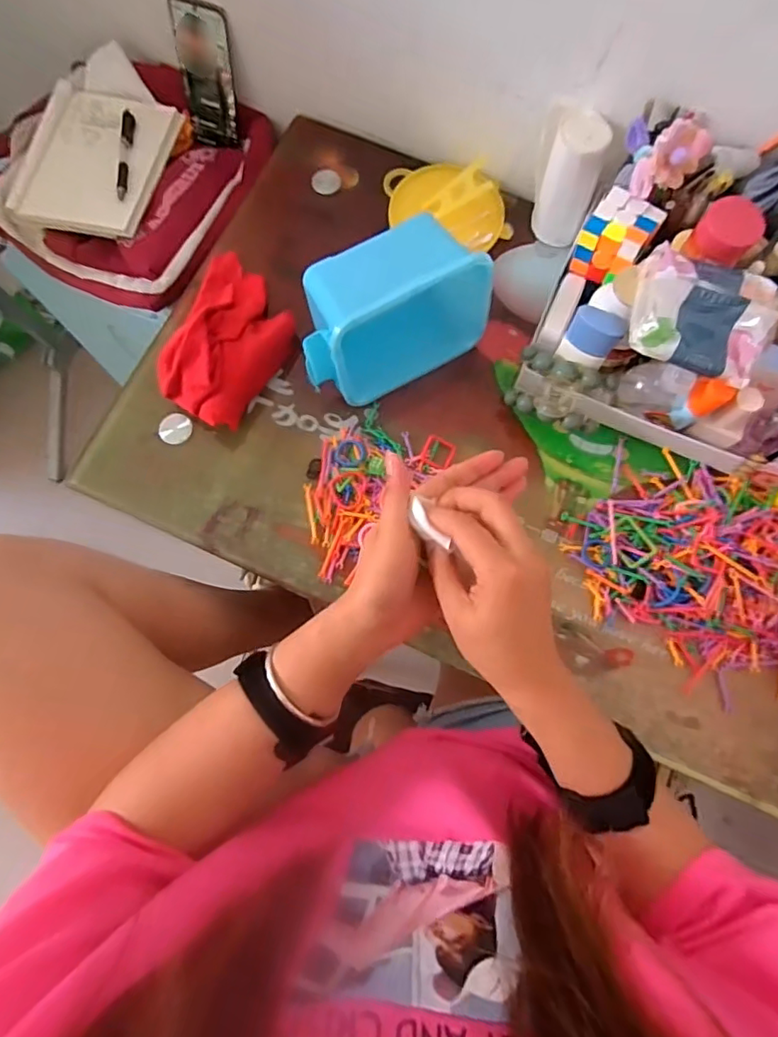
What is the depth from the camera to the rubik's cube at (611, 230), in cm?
52.5
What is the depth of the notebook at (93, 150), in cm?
69.0
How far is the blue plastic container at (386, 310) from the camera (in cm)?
55.9
